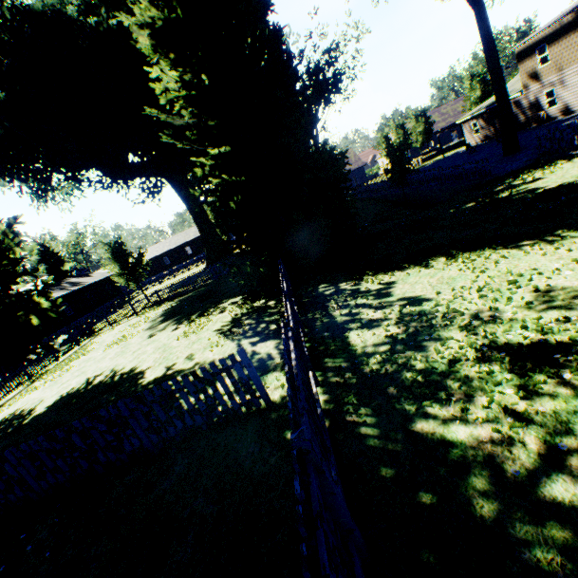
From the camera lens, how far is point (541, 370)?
3.99 m

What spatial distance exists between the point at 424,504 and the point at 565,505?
3.84ft

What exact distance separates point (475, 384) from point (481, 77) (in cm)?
5469

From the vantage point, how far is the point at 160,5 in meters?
11.5

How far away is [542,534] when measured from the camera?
2.59m

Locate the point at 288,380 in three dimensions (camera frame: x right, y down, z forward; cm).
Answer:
(-1, 102, 340)

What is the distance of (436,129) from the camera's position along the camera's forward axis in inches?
2469

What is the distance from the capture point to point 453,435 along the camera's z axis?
375 centimetres

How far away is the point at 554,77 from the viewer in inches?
1007

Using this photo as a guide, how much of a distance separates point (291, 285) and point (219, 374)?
25.3 feet

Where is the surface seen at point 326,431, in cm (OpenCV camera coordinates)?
(50, 194, 415)

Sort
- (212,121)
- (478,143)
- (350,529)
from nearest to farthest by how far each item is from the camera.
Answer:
(350,529), (212,121), (478,143)

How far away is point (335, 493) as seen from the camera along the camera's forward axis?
2639 millimetres

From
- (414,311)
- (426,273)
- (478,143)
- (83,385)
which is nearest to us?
(414,311)

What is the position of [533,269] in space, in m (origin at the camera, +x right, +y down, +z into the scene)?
(5.03, -0.41, 6.33)

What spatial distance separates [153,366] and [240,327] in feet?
11.8

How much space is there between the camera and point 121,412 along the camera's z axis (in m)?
5.74

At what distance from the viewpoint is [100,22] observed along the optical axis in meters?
22.8

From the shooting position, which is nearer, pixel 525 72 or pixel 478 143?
pixel 525 72

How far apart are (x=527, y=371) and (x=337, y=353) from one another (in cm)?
329

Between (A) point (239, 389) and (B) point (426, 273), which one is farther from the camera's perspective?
(B) point (426, 273)

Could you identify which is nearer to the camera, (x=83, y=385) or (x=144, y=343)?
(x=83, y=385)

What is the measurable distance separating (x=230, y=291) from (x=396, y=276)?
36.5 ft
